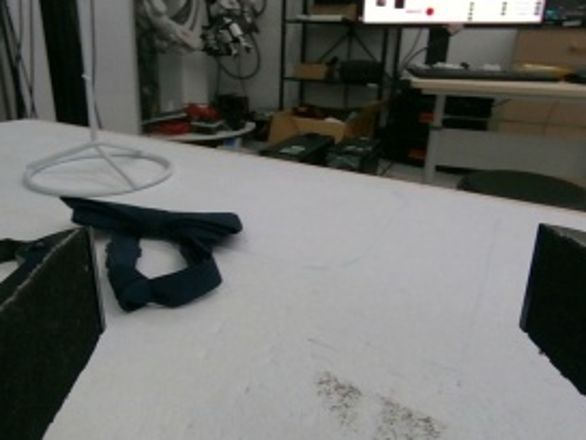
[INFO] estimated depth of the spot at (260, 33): 3419mm
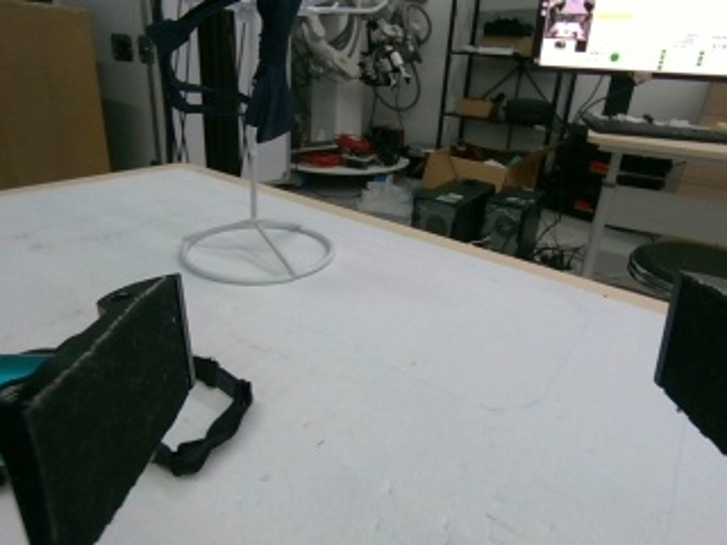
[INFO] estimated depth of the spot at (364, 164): 3061mm
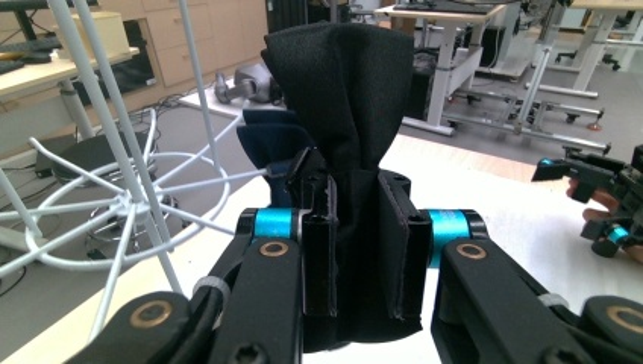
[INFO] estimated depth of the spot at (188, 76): 2750mm
